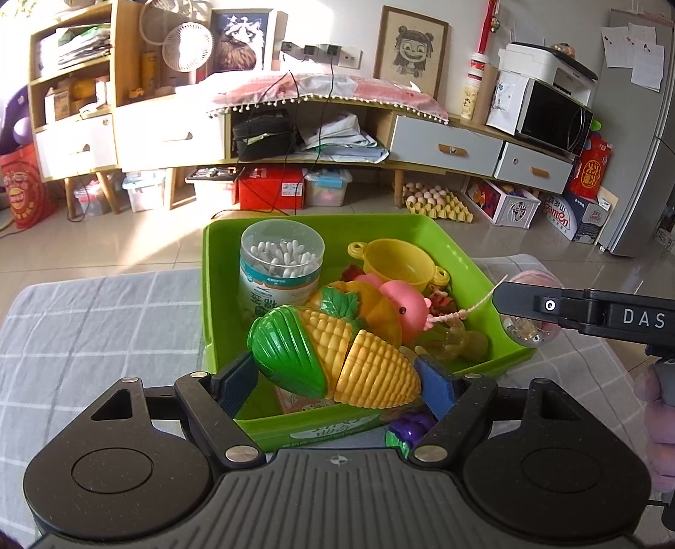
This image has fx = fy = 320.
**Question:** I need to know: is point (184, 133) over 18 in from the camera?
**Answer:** yes

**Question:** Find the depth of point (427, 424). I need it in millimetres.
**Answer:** I'd say 191 mm.

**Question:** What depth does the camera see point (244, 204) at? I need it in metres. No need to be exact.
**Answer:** The camera is 1.09 m from point (244, 204).

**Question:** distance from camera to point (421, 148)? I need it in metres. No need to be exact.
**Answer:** 1.07 m or so.

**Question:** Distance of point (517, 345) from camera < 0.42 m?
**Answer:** yes

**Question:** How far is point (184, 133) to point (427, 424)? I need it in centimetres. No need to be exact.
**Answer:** That's roughly 105 cm.

